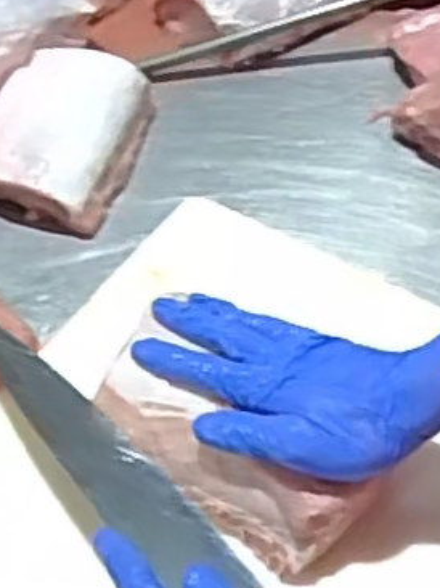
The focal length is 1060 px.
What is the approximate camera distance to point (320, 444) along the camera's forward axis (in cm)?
53.3

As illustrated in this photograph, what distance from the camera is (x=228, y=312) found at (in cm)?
62.1

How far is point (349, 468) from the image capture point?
534 millimetres

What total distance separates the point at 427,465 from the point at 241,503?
0.11m

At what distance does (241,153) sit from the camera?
818 mm

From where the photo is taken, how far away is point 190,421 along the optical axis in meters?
0.58

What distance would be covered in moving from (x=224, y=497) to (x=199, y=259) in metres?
0.20

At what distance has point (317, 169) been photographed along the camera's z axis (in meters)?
0.80

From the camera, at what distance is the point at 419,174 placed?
79.2 centimetres

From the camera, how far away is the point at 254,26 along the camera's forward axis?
0.87m

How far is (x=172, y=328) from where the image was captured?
0.62 meters

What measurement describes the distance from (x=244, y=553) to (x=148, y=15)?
1.729ft

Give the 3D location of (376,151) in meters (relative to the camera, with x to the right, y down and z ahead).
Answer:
(0.121, -0.110, 0.813)

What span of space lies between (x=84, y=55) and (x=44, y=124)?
7.5 centimetres

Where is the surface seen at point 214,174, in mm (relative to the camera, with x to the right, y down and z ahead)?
(-4, -90, 804)

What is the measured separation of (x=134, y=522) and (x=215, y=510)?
2.27 inches

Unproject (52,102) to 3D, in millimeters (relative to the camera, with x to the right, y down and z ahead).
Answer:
(-124, -142, 796)
